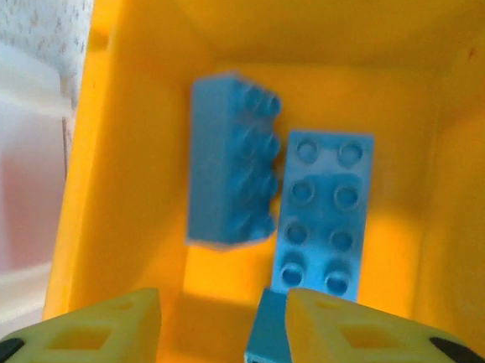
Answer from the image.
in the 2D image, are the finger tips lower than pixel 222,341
no
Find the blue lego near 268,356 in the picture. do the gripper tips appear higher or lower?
higher
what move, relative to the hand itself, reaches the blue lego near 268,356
right: 1.6cm, then down: 3.5cm, then forward: 0.8cm
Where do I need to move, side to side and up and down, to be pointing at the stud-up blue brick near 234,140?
right: 0.4cm, then up: 3.4cm
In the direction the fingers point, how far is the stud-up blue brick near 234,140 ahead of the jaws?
~4.2cm
